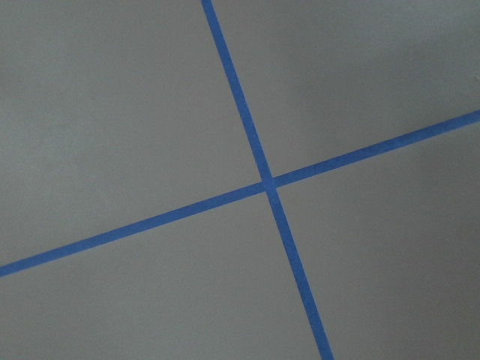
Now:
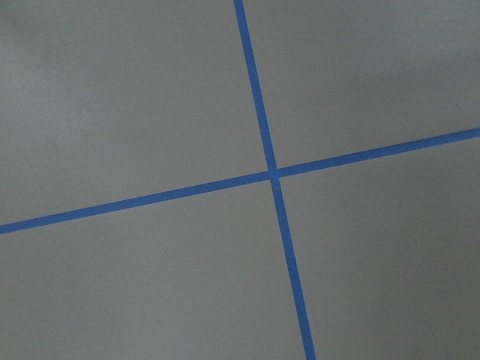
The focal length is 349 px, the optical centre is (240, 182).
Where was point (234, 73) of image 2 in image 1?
[213, 82]
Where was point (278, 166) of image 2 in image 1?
[273, 175]
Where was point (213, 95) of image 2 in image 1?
[193, 108]
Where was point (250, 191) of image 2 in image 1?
[246, 207]
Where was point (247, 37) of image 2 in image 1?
[223, 42]
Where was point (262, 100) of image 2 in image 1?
[247, 106]
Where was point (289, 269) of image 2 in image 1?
[300, 291]
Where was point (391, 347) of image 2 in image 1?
out of view
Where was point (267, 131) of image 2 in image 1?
[256, 139]
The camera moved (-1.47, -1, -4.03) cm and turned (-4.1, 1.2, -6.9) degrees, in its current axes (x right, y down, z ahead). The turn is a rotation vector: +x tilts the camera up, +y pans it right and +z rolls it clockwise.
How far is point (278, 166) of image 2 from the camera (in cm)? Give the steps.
Same point in image 1: (273, 175)
Lens distortion: small
With the camera's turn undone = (273, 175) rotated by (4.1, -1.2, 6.9) degrees = (268, 154)
Parallax in y = 154 - 166 = -12 px
Pixels from centre = 154 - 182 = -28 px
Depth = (focal length · move down - pixels from centre · move ahead) / parallax = (349 · (-1) - (-28) · (-4.03)) / (-12) = (-349 - 112.84) / (-12) = -461.84 / (-12) = 38.5 cm
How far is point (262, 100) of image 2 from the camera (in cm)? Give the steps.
Same point in image 1: (247, 106)
Lens distortion: small
With the camera's turn undone = (247, 106) rotated by (4.1, -1.2, 6.9) degrees = (251, 80)
Parallax in y = 80 - 100 = -20 px
Pixels from centre = 80 - 182 = -102 px
Depth = (focal length · move down - pixels from centre · move ahead) / parallax = (349 · (-1) - (-102) · (-4.03)) / (-20) = (-349 - 411.06) / (-20) = -760.06 / (-20) = 38.0 cm
